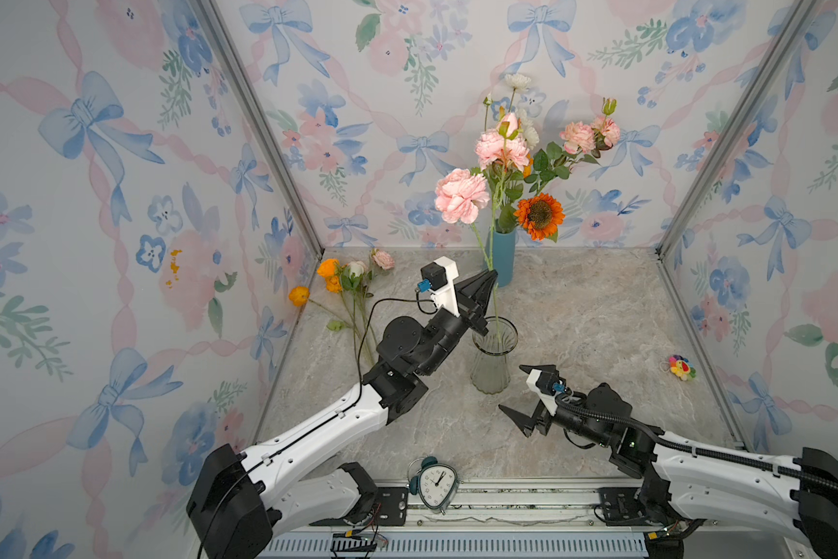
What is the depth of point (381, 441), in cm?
84.6
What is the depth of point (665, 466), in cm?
56.2
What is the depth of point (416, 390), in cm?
55.1
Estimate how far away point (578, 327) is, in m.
1.05
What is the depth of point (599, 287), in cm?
114.0
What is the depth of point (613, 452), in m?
0.61
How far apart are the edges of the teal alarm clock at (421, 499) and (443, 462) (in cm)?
8.0
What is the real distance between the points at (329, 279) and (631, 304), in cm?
92.8
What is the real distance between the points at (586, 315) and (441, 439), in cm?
54.3
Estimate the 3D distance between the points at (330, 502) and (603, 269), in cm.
98.3
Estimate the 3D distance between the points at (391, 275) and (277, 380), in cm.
43.8
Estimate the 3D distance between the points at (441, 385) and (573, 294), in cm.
49.6
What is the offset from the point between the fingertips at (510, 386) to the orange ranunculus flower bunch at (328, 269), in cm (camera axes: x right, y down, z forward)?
-52.1, -26.0, 37.2
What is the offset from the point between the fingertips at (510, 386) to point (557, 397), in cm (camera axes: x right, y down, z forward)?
8.1, 0.4, -6.4
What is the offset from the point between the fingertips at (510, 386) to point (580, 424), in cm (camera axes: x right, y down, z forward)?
11.8, 4.6, -8.7
